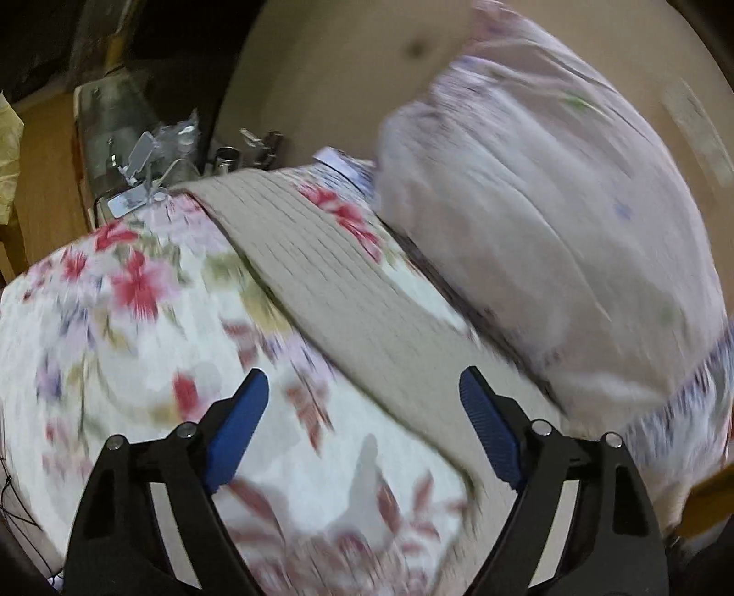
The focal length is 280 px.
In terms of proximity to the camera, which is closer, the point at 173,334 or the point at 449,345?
the point at 173,334

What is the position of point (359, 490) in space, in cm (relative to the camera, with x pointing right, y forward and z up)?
(-0.4, 15.3, -12.2)

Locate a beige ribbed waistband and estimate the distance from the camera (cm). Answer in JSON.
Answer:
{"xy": [321, 271], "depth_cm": 22.2}

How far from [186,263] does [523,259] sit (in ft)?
0.917

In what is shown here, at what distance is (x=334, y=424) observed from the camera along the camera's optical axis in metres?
0.171

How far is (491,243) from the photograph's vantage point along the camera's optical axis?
24.1 cm

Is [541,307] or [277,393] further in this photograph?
[541,307]

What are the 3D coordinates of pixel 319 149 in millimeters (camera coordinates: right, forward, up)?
(-91, 493, 301)

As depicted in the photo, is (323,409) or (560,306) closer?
(323,409)

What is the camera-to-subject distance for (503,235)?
9.12 inches

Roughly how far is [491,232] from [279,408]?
8.94 inches

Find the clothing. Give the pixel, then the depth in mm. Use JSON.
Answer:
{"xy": [541, 220], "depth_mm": 210}

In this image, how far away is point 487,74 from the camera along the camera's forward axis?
0.216m

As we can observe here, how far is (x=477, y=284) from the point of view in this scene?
27.4cm

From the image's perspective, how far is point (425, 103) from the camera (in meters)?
0.249

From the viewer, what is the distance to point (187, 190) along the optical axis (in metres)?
0.196

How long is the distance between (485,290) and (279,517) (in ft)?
0.877

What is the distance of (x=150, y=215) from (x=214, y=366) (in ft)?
0.436

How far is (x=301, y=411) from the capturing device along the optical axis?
0.165 meters
